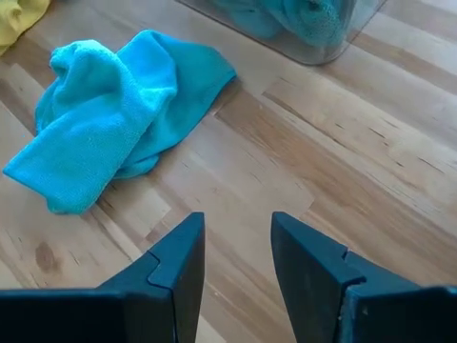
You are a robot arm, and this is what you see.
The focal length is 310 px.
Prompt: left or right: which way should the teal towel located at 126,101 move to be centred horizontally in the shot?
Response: Right.

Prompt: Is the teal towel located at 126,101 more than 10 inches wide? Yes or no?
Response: No.

